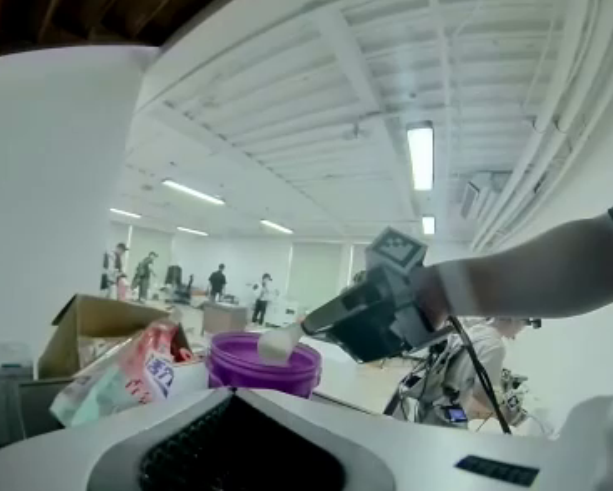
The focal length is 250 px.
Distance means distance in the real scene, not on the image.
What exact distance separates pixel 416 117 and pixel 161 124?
7.258 feet

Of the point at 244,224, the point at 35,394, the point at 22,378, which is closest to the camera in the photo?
the point at 35,394

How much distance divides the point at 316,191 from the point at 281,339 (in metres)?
4.001

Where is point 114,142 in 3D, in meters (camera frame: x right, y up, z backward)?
(-1.076, 0.642, -1.145)

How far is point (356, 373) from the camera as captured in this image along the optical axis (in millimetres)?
3470

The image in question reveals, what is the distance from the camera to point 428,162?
2195 millimetres

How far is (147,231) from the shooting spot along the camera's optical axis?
3.999 meters

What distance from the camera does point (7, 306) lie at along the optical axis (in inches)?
23.86

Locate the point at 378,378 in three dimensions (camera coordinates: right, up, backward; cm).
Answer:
(115.6, -194.4, -361.8)

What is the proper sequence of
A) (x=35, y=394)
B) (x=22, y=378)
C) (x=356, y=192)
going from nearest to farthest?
(x=35, y=394), (x=22, y=378), (x=356, y=192)

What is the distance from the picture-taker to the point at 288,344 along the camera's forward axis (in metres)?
0.323

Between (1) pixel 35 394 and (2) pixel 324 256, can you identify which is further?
(2) pixel 324 256

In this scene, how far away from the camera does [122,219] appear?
12.248ft

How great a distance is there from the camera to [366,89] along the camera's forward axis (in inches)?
64.02

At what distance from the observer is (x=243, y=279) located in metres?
4.573

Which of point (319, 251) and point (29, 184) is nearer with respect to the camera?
point (29, 184)

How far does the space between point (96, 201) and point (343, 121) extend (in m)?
2.193

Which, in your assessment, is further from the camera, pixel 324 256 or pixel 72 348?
pixel 324 256

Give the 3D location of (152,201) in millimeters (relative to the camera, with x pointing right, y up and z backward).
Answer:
(-2642, 836, -3854)

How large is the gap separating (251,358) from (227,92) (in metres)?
2.243

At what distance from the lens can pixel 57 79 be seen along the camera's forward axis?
75.8 cm

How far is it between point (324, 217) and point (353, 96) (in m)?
3.112

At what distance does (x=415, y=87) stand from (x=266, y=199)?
3.054 m
